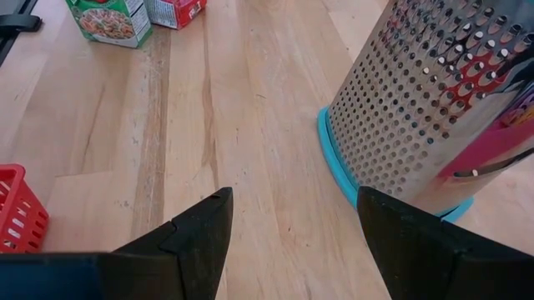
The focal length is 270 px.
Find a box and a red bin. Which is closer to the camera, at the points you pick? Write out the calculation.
Box: pixel (112, 20), depth ≈ 31.3 cm
Red bin: pixel (22, 212), depth ≈ 17.7 cm
Comparison: 17.7 < 31.3
Closer: red bin
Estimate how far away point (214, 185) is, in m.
0.242
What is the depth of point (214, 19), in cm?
38.5
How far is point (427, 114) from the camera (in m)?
0.160
